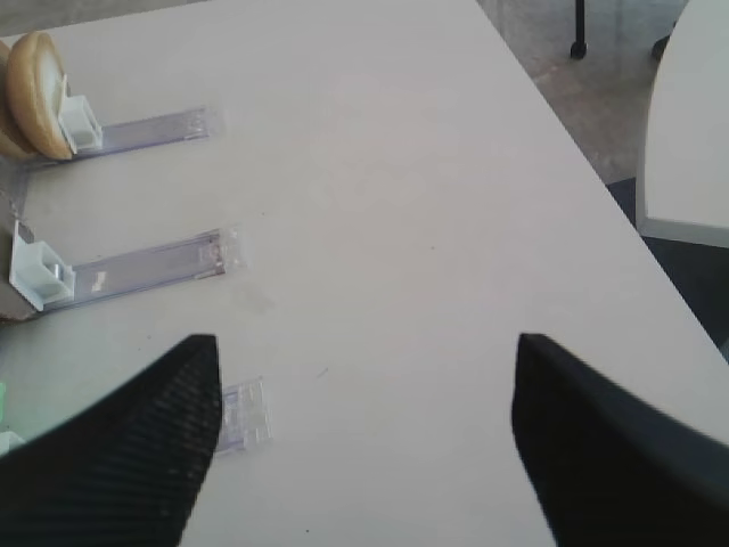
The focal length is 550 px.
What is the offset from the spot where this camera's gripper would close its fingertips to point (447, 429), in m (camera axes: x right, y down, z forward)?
(0.046, 0.073, 0.195)

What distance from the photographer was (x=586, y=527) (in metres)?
0.087

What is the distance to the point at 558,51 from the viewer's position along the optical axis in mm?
2001

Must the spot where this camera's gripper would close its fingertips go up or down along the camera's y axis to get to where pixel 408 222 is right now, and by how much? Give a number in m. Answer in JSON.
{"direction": "up", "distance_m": 0.050}

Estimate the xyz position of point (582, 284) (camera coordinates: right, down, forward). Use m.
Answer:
(0.144, 0.019, 0.373)

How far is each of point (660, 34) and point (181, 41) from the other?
2021mm

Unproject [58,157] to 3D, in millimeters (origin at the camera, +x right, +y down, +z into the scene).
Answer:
(-246, -78, 446)

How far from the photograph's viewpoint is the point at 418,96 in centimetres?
50.3

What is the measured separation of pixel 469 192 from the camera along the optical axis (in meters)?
0.429

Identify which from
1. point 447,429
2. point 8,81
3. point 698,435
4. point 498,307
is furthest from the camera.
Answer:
point 8,81

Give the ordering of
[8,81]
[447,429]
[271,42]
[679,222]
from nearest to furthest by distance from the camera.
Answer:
[447,429], [8,81], [679,222], [271,42]

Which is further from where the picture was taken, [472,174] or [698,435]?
[472,174]

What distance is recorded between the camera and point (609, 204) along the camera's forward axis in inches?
16.34

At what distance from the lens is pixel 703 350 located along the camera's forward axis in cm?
34.1

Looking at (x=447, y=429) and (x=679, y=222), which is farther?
(x=679, y=222)

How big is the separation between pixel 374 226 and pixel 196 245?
13.1cm

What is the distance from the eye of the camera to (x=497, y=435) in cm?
31.4

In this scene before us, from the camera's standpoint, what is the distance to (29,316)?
1.178 ft

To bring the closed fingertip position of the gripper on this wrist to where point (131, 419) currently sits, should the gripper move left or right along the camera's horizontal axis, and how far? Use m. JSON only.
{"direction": "left", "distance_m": 0.034}

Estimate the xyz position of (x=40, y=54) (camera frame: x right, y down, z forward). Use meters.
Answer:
(-0.242, -0.149, 0.414)

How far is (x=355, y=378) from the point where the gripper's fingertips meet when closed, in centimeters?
22.2

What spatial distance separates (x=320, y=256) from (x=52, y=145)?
226 mm

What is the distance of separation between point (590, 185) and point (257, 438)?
0.302 metres

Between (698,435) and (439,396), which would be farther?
(439,396)

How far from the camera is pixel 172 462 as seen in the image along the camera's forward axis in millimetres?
96

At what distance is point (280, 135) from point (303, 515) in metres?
0.307

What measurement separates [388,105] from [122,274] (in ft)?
0.863
